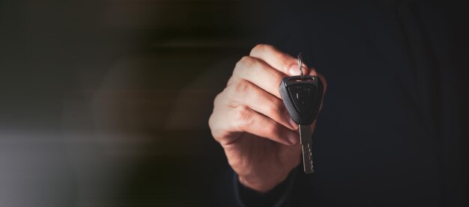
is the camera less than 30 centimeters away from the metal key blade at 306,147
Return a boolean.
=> False
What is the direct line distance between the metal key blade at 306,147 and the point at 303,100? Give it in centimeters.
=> Estimated: 4.2 centimeters.
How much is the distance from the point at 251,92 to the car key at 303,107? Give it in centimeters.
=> It comes to 5.1 centimeters.
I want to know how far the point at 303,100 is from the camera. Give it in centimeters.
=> It's 49.1 centimeters away.
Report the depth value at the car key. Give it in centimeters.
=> Around 49.2 centimeters.
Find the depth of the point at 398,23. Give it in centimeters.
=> The point at 398,23 sits about 71.2 centimeters away.
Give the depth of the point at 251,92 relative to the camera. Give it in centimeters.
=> The depth is 51.8 centimeters.
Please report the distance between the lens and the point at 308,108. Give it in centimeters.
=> Roughly 49.6 centimeters.
